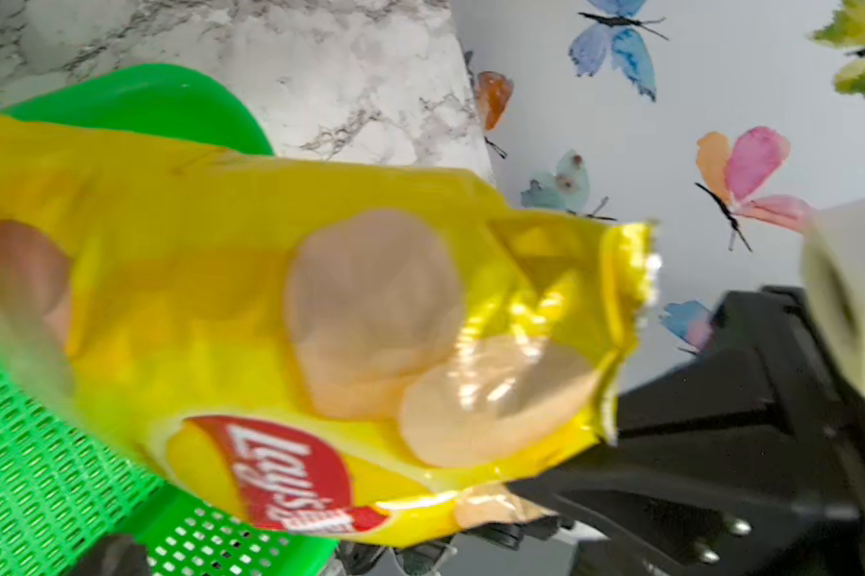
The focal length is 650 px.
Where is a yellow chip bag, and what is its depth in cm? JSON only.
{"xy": [249, 319], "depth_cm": 12.7}
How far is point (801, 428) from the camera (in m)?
0.17
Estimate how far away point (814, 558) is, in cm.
16.3
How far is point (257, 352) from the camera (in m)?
0.13
